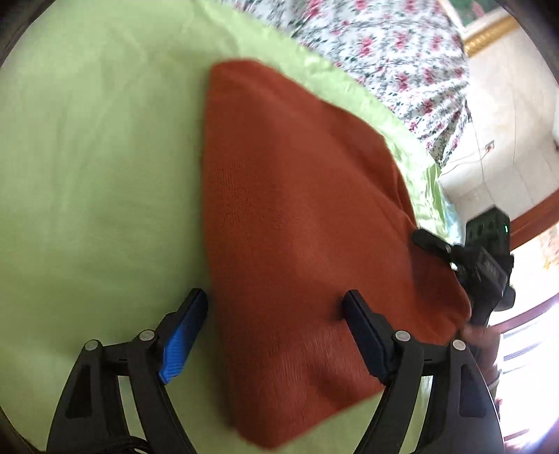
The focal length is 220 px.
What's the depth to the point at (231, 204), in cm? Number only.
12
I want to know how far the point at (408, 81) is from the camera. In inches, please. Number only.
14
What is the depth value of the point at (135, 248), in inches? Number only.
4
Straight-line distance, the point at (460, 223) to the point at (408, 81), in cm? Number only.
181
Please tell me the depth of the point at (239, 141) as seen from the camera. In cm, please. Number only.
13
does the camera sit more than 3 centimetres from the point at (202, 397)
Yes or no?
Yes.
